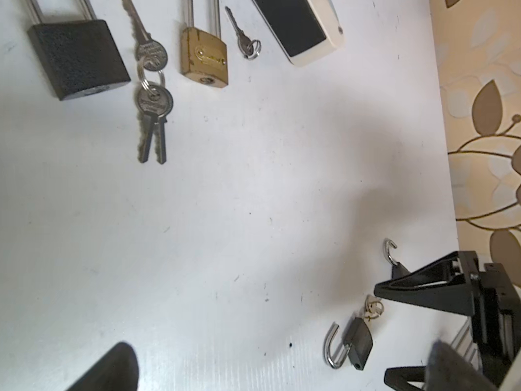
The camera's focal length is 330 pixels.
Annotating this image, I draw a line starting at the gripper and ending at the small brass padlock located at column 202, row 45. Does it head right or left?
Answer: Left.
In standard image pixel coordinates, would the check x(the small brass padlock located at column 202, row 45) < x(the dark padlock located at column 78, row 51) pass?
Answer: No.
